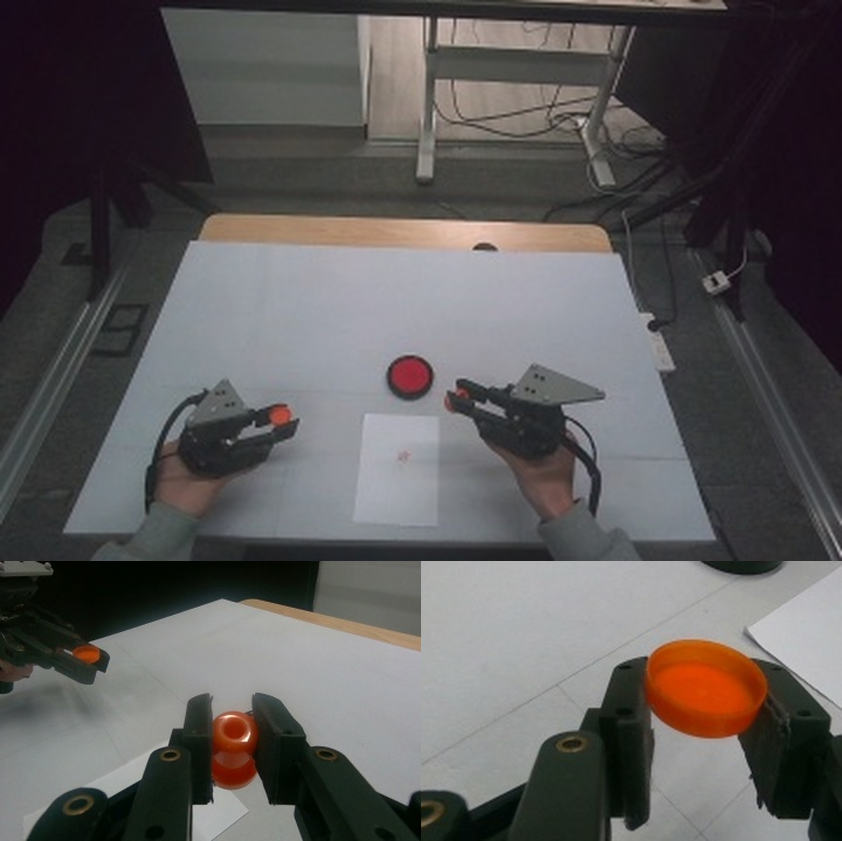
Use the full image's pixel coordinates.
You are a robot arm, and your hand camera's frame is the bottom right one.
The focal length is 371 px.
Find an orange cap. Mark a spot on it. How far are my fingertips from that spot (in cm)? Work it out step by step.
Where the fingertips would meet: at (687, 709), depth ≈ 10.8 cm
Orange cap: at (704, 688), depth ≈ 7.9 cm
Forward = object depth - fingertip depth = 7.9 - 10.8 = -2.9 cm
Right of the fingertips ≈ 0.2 cm
Down from the fingertips ≈ -0.3 cm
Straight-line distance = sqrt(forward^2 + right^2 + down^2) = sqrt((-2.9)^2 + 0.2^2 + (-0.3)^2) = 2.9 cm
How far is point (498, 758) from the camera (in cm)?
14.7
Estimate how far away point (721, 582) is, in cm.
22.6
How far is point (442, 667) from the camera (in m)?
0.167
